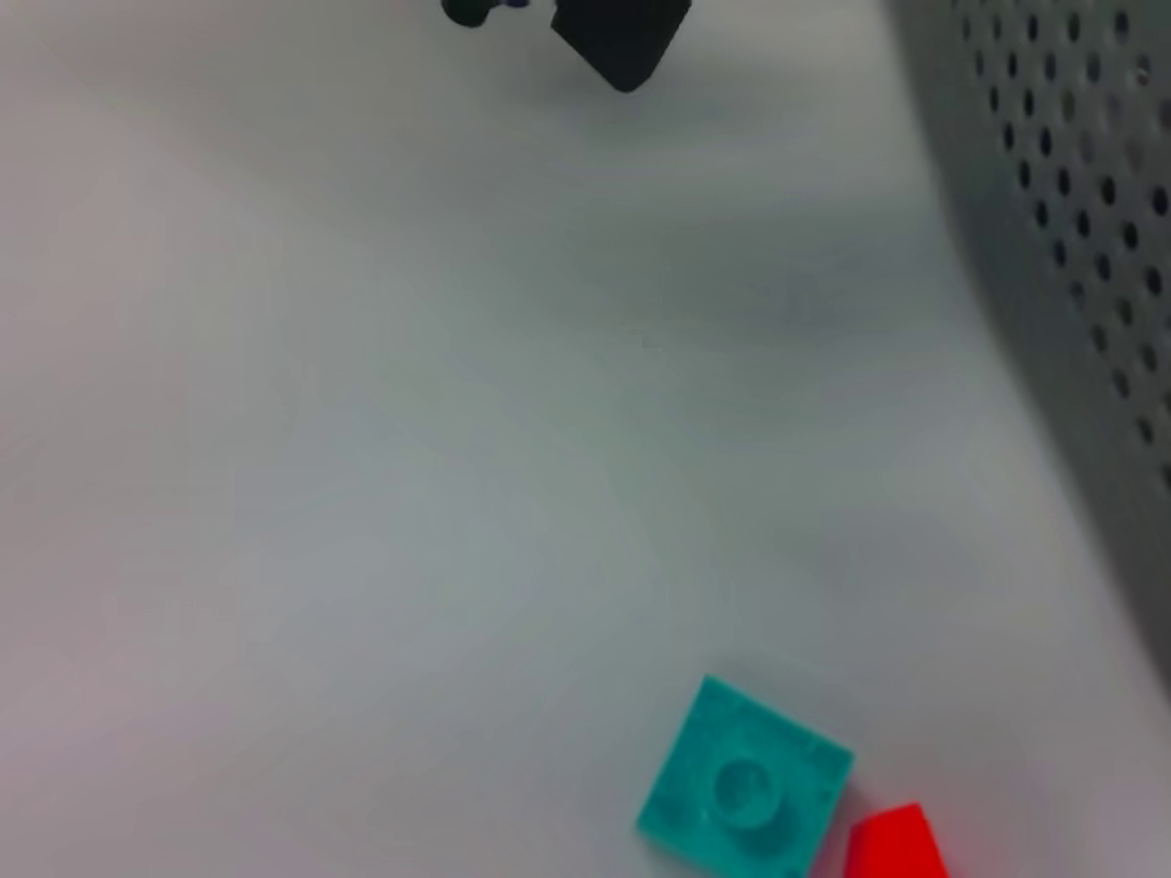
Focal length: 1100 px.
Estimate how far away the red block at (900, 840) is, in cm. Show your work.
Physical size ≈ 1.7 cm
Edge pixels: (849, 840), (935, 840)
Size in the image = 935 - 849 = 86 px
Distance from the camera = focal length × physical size / size in the image = 1100 × 1.7 / 86 = 21.7 cm
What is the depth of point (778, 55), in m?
0.300
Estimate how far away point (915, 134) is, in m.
0.289
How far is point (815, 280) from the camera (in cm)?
27.1
